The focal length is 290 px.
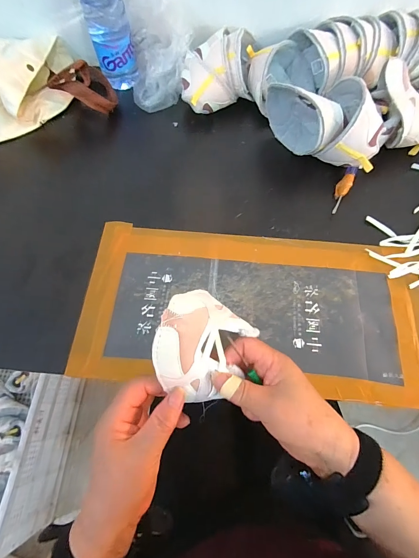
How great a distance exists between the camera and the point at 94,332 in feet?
1.246

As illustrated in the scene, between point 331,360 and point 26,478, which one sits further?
point 26,478

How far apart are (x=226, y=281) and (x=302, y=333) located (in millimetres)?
115

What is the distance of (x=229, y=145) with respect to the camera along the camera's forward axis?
551 millimetres

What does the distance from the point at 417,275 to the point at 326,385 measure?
0.193 m

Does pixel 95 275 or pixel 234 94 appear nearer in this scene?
pixel 95 275

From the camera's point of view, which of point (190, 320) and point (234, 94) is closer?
point (190, 320)

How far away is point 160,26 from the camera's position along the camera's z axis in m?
0.514

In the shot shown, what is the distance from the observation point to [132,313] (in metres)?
0.386

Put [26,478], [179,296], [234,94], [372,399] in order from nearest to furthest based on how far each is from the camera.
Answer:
1. [179,296]
2. [372,399]
3. [234,94]
4. [26,478]

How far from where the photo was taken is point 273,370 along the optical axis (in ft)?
0.933

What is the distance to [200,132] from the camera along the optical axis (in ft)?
1.786

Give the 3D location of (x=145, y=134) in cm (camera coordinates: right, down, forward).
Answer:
(-12.0, -27.0, 54.2)

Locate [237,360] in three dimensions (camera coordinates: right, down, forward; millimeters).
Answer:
(28, 80, 294)

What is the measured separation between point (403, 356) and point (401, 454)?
2.732 feet

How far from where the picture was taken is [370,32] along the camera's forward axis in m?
0.460

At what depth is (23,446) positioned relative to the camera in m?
0.735

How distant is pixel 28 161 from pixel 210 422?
526mm

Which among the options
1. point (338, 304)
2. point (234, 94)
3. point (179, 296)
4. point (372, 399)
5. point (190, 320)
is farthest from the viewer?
point (234, 94)

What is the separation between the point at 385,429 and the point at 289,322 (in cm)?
86.5

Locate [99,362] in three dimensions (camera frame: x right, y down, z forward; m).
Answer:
(-0.136, 0.103, 0.366)

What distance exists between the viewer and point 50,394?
0.861 m

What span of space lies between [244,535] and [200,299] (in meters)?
0.251
